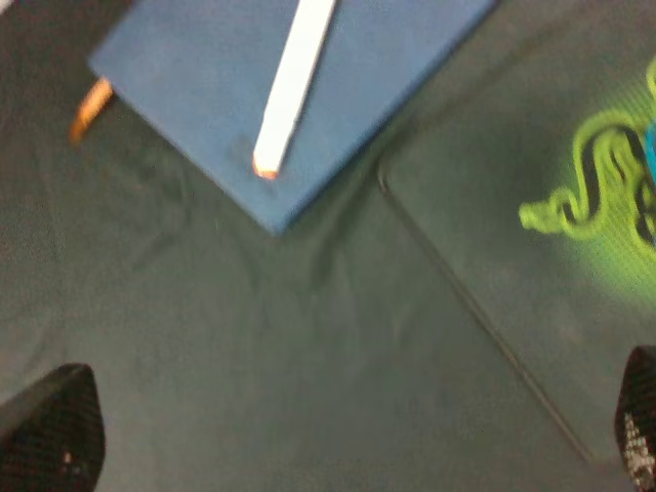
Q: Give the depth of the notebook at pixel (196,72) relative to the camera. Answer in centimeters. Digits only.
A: 38.0
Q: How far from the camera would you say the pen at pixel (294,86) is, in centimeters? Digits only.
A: 36.6
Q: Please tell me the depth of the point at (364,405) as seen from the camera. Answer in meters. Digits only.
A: 0.402
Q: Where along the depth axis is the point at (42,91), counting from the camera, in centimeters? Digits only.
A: 40.6
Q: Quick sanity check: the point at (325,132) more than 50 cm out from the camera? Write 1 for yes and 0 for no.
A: 0
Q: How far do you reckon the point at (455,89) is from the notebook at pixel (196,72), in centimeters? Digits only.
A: 15.7
